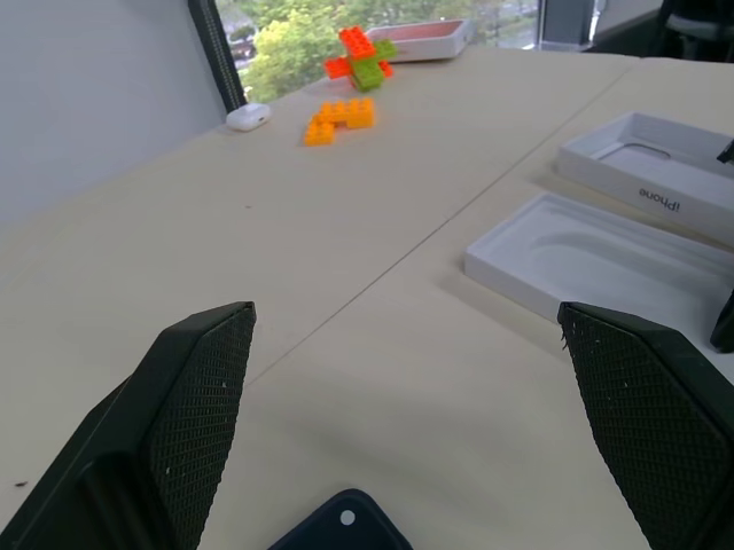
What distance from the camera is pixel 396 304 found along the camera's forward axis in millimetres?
294

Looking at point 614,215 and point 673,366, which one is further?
point 614,215

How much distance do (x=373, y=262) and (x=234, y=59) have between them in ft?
2.189

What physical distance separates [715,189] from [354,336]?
0.938ft

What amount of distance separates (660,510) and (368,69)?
0.608 metres

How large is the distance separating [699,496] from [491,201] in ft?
1.061

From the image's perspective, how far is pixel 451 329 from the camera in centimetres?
27.0

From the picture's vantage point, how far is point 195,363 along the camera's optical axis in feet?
0.233

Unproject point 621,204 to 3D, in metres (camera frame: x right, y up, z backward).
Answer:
(0.191, 0.057, -0.341)

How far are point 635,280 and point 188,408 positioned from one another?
10.99 inches

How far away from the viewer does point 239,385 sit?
0.092m

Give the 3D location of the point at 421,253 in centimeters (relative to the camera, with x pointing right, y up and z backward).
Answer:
(3.8, 1.9, -32.8)

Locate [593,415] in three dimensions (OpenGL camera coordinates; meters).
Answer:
(0.044, -0.027, -0.088)

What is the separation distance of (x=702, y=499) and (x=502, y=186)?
34.4 cm

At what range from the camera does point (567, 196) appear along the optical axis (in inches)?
14.00

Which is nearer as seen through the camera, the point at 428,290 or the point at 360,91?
the point at 428,290

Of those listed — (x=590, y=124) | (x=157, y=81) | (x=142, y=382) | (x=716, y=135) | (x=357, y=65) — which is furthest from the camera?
(x=157, y=81)

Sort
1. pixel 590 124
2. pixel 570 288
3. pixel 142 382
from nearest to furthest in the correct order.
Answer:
pixel 142 382, pixel 570 288, pixel 590 124

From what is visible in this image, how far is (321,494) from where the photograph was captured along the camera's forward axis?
206 millimetres

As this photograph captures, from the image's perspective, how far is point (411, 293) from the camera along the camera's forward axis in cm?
29.9

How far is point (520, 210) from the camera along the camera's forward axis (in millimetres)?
329

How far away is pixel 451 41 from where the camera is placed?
633 millimetres

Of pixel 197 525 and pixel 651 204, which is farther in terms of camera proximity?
pixel 651 204
